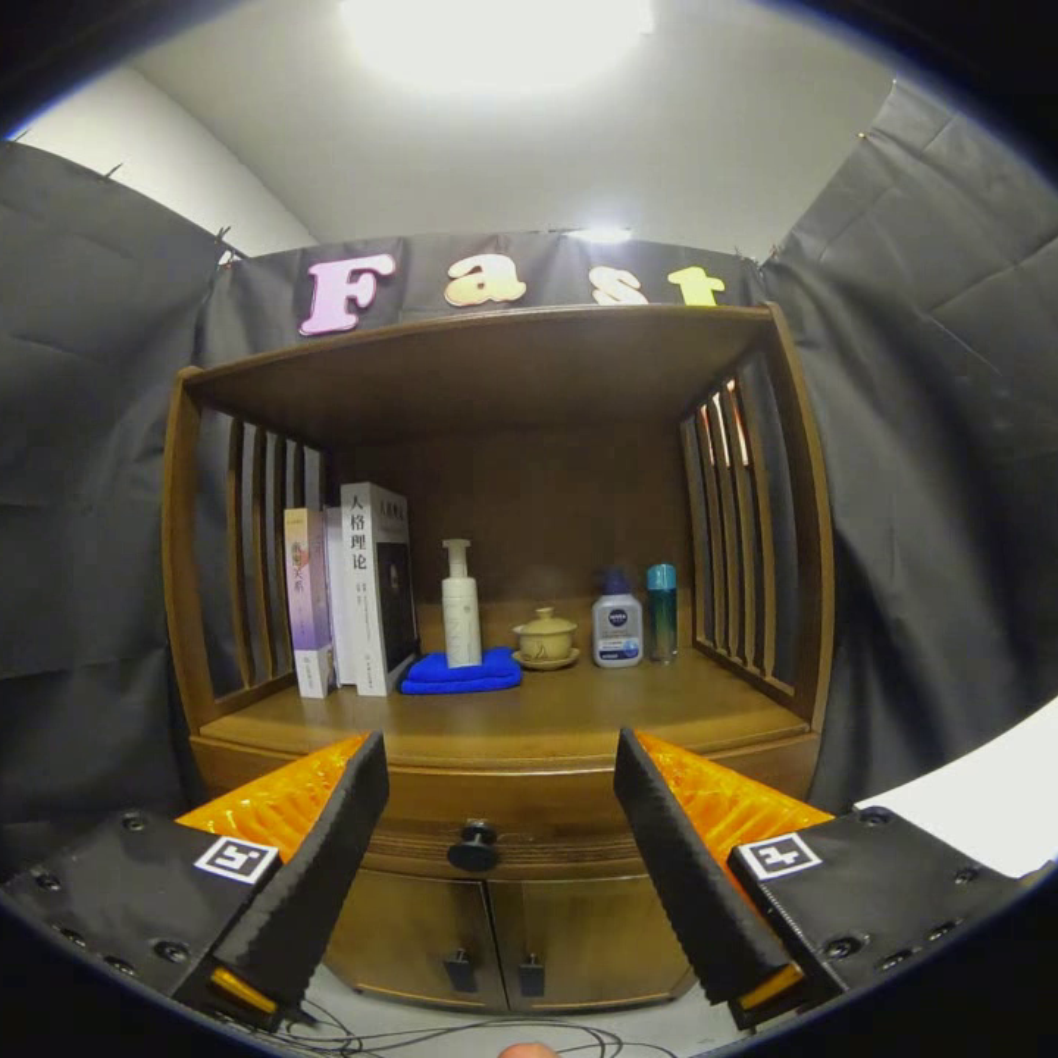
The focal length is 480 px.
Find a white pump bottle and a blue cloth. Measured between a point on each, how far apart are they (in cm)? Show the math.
White pump bottle: at (460, 589), depth ≈ 56.7 cm
Blue cloth: at (434, 678), depth ≈ 50.3 cm
Offset across the image ≈ 10.8 cm
Depth offset = 56.7 - 50.3 = 6.4 cm
Distance = √(offset across the image² + depth offset²) = √(10.8² + 6.4²) = 12.6 cm
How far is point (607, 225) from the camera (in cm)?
226.4
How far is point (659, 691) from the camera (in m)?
0.454
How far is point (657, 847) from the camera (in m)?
0.093
